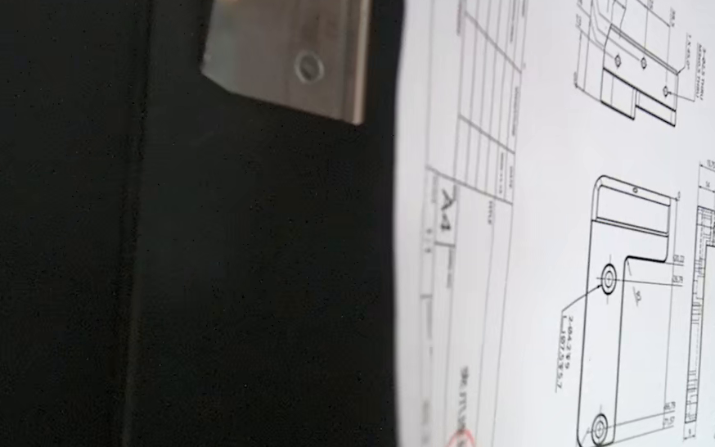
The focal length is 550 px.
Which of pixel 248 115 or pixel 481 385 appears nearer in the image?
pixel 248 115

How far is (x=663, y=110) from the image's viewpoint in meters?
0.158

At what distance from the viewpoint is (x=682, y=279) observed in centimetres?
16.8

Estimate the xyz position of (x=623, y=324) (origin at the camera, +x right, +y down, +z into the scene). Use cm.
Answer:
(7.5, 2.7, 14.5)

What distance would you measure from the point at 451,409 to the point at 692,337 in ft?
0.387

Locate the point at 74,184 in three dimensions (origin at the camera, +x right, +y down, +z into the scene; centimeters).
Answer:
(-3.2, -0.4, 7.1)

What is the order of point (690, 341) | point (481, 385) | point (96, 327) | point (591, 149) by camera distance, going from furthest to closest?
point (690, 341), point (591, 149), point (481, 385), point (96, 327)

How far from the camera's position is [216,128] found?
82mm

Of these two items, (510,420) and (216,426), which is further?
(510,420)

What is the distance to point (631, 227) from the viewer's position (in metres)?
0.147

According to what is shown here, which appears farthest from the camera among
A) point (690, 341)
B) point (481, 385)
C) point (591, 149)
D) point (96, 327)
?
point (690, 341)

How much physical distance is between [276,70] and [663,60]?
12.8cm

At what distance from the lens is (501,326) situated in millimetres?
114

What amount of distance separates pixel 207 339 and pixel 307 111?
0.035 meters

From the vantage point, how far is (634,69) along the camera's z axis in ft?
0.481

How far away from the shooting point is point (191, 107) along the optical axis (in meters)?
0.080

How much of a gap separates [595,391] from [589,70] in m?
0.078

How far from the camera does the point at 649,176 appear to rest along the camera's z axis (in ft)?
0.504

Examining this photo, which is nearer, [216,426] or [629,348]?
[216,426]

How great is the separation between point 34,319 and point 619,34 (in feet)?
0.463

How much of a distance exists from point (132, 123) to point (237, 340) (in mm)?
31

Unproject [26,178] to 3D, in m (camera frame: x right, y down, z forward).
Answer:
(-0.036, -0.004, 0.068)

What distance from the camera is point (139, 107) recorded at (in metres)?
0.076
